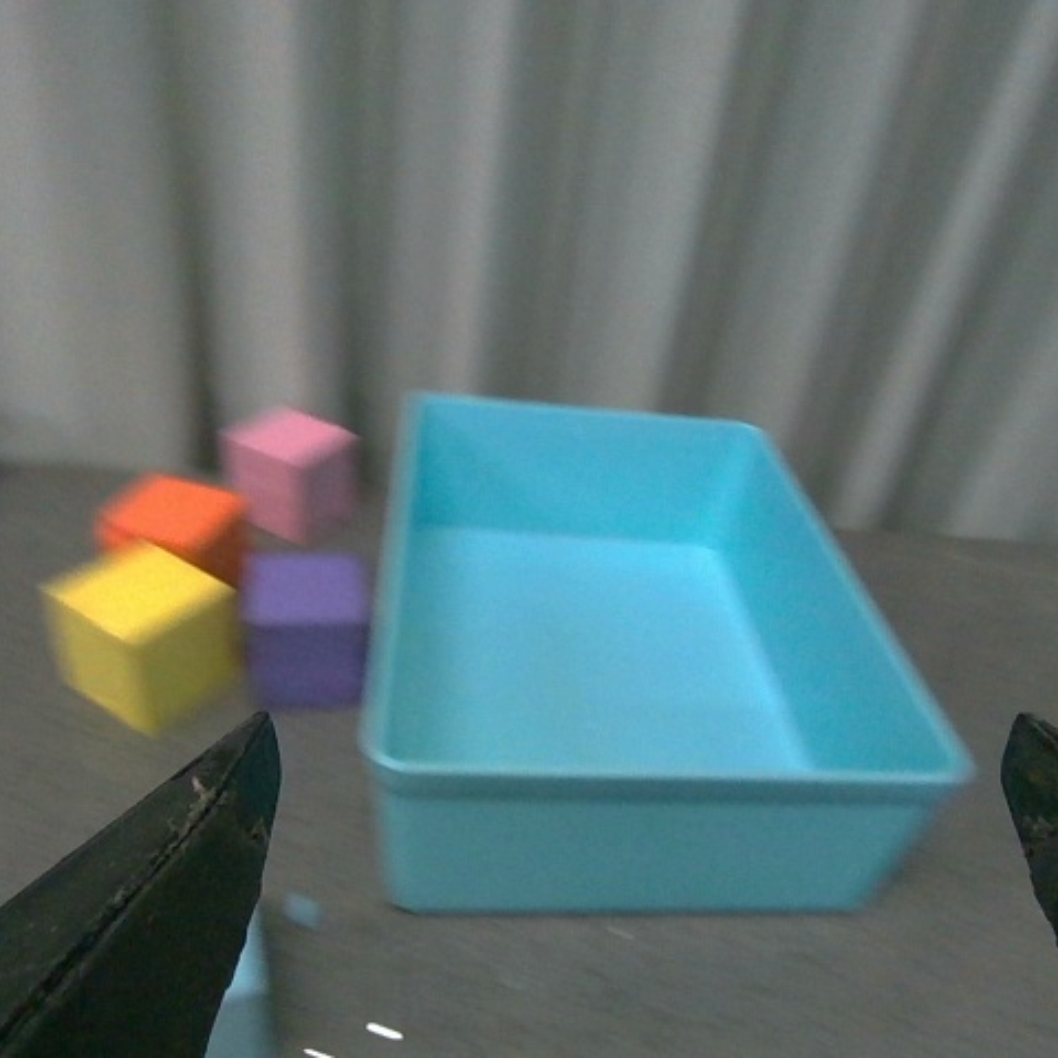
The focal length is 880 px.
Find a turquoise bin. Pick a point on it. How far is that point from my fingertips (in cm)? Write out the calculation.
Where the fingertips would meet: at (621, 737), depth ≈ 10.0 cm
Turquoise bin: at (646, 699), depth ≈ 50.7 cm
Ahead = object depth − fingertip depth = 50.7 − 10.0 = 40.7 cm
Right of the fingertips ≈ 4.7 cm
Down from the fingertips ≈ 7.0 cm
Distance = √(ahead² + right² + down²) = √(40.7² + 4.7² + 7.0²) = 41.6 cm
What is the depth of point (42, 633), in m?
0.486
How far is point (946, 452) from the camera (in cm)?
74.6
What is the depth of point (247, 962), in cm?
29.1
